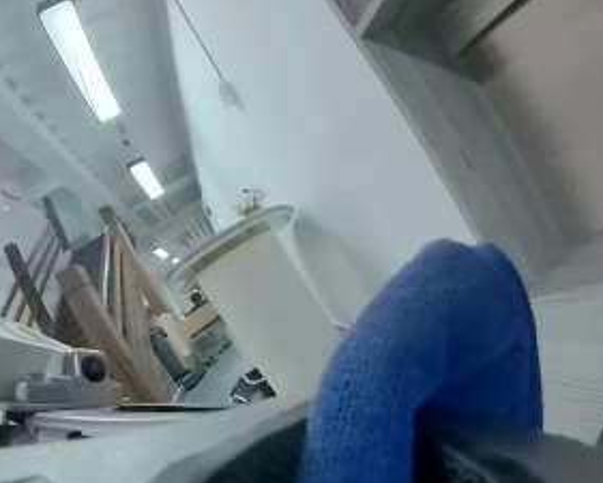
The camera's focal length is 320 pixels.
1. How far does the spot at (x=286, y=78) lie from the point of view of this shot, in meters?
0.879 meters
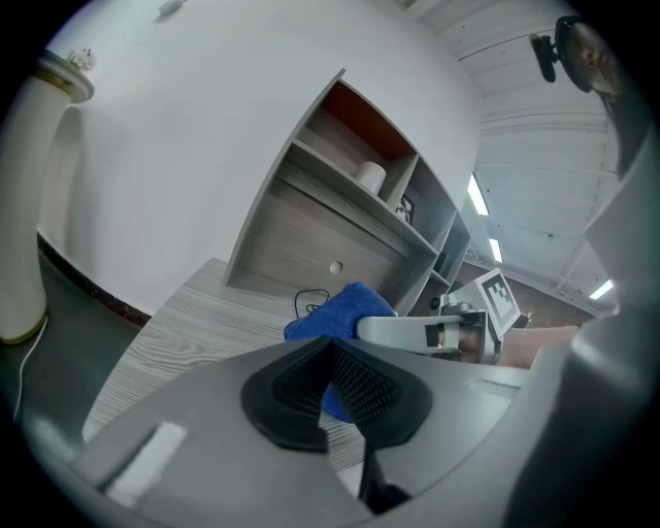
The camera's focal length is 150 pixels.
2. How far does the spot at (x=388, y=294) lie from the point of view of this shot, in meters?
0.680 meters
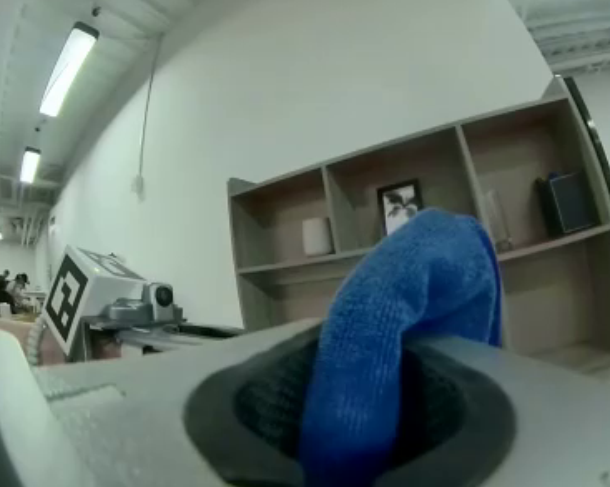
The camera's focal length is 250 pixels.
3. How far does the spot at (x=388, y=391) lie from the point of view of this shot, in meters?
0.077 meters
